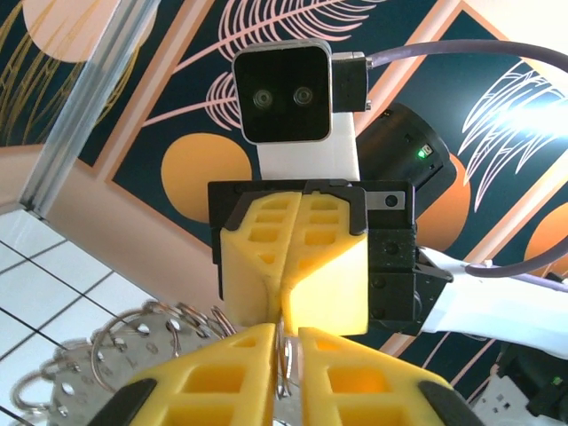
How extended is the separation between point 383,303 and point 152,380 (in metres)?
0.13

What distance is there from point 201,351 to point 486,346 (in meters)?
0.84

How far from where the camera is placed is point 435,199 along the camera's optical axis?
256mm

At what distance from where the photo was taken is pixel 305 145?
18.3 centimetres

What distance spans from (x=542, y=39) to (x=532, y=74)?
0.06 metres

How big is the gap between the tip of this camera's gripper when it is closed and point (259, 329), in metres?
0.01

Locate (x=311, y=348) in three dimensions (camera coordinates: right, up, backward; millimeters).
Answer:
(6, -29, -77)

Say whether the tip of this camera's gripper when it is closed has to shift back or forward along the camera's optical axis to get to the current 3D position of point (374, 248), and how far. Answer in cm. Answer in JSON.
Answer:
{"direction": "forward", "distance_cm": 7.8}

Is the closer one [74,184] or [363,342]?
[74,184]

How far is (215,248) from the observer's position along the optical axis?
184 millimetres

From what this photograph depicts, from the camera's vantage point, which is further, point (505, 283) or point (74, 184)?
point (74, 184)

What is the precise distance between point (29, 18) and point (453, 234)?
0.76 meters

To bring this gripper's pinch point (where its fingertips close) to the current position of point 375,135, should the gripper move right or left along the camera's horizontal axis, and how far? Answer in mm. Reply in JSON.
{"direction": "right", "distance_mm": 63}

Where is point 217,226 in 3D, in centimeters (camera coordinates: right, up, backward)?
(-3.3, -0.6, -17.8)

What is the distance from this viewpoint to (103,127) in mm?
666

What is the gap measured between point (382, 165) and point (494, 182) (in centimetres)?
53.0

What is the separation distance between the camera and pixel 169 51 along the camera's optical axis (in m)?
0.62

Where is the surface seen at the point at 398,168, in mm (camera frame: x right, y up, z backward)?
(77, 31, -232)

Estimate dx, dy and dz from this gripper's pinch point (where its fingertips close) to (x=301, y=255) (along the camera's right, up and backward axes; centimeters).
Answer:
(0.4, 2.2, -1.5)

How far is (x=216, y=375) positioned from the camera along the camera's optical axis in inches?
2.84

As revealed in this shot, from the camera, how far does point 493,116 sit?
2.023ft

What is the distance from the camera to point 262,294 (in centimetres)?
10.2

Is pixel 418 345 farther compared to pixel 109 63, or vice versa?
pixel 418 345

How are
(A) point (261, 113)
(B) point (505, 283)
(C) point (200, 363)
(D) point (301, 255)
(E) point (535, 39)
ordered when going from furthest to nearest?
(E) point (535, 39) → (B) point (505, 283) → (A) point (261, 113) → (D) point (301, 255) → (C) point (200, 363)

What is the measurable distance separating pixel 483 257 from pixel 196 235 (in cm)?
57.3

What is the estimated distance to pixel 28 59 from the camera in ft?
1.59

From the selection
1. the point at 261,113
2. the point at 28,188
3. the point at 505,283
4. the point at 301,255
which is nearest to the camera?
the point at 301,255
